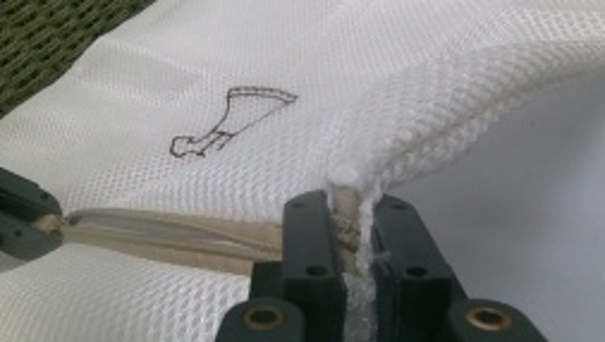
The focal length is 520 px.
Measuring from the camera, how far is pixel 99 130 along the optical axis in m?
0.349

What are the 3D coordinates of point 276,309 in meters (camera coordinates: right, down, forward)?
(-0.004, 0.020, 0.072)

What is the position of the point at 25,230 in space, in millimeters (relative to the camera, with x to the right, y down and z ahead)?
(-124, 27, 229)

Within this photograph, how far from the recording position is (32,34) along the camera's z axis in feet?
1.326

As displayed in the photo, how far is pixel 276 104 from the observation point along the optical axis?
31.2cm

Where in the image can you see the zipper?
[161,237]

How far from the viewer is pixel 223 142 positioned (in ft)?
0.966

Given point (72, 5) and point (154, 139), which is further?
point (72, 5)

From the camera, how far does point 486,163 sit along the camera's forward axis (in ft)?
0.823

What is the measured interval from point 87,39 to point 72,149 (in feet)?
0.448

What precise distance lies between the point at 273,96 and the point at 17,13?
22.2 cm

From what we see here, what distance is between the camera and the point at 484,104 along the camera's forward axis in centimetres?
16.1

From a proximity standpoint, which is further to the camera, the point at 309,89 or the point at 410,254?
the point at 309,89

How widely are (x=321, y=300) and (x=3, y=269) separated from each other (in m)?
0.211

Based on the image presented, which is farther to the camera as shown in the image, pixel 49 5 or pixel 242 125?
pixel 49 5

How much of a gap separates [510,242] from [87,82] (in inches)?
12.81

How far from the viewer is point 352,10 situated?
1.211ft

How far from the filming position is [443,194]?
0.245 meters
